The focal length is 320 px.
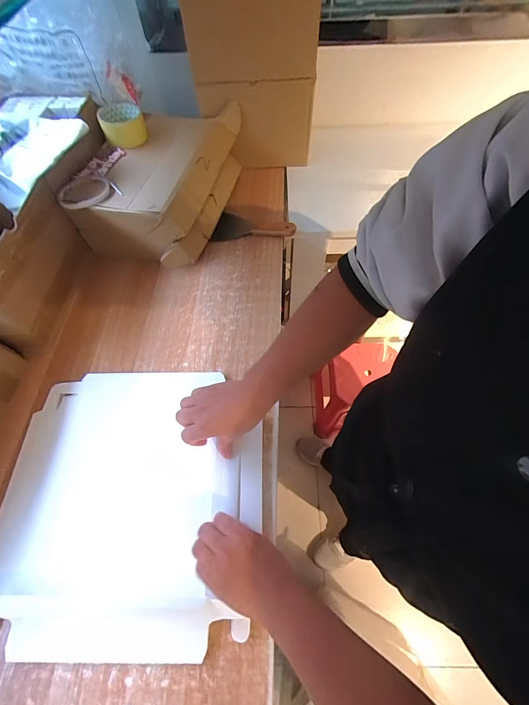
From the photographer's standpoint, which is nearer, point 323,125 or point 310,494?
point 323,125

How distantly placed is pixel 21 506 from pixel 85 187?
0.521 meters

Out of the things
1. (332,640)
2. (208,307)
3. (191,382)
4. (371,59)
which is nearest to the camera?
(332,640)

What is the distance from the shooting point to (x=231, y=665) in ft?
1.202

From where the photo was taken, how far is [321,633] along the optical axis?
0.277 metres

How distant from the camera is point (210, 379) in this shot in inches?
20.45

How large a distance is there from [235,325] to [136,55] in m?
0.629

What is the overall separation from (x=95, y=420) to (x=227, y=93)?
693mm

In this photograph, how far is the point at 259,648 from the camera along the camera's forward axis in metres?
0.375

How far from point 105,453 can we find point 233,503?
0.692 ft

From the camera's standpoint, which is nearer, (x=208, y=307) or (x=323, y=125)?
(x=208, y=307)

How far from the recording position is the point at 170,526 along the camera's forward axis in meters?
0.423

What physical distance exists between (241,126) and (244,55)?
12.5 centimetres

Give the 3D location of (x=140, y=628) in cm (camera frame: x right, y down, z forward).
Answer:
(-13.9, 31.0, 35.9)

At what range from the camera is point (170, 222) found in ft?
1.793

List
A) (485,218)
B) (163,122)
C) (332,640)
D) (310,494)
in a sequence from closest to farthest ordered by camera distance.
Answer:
(485,218) < (332,640) < (163,122) < (310,494)

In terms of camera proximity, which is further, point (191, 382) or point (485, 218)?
point (191, 382)

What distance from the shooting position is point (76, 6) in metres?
0.504

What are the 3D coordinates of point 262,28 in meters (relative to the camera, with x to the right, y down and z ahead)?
(-0.004, -0.634, 0.626)

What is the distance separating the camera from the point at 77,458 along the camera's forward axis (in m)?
0.477

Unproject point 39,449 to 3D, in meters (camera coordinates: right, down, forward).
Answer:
(-0.337, 0.146, 0.480)

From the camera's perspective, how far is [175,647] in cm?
36.2

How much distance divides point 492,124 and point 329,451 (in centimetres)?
109.0
